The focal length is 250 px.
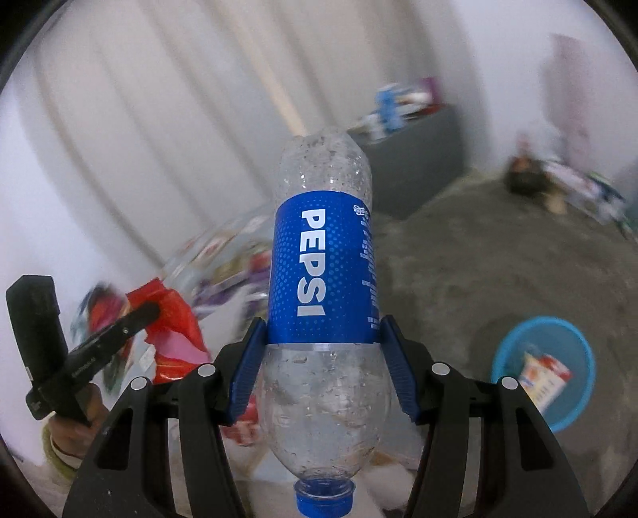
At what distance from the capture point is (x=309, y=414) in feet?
0.29

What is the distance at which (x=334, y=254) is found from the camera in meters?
0.12

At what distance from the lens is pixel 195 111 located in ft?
3.02

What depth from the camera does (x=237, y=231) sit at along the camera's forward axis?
651 millimetres

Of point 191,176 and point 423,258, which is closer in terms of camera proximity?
point 423,258

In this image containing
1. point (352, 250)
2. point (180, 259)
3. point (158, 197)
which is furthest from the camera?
point (158, 197)

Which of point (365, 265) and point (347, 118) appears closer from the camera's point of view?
point (365, 265)

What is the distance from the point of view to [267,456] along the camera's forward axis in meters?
0.23

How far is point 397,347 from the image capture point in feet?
0.31

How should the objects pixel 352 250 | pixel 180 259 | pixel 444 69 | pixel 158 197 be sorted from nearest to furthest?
pixel 352 250 → pixel 180 259 → pixel 444 69 → pixel 158 197

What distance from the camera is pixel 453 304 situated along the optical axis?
711 mm

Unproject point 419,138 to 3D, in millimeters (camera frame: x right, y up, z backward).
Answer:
(379, 521, -893)

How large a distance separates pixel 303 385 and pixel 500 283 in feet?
2.71

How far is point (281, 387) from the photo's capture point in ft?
0.32

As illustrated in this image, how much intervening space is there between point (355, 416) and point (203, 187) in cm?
138.1

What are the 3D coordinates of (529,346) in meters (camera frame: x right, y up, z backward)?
(0.478, -0.200, -0.414)

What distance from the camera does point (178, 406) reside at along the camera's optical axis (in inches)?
2.27

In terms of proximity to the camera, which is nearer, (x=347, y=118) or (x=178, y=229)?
(x=347, y=118)

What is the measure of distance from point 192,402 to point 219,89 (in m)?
1.26

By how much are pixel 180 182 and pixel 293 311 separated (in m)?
1.37

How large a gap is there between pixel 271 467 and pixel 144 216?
1.47 meters

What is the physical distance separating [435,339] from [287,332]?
679mm

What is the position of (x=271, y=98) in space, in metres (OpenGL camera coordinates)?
(-0.258, 0.739, -0.912)
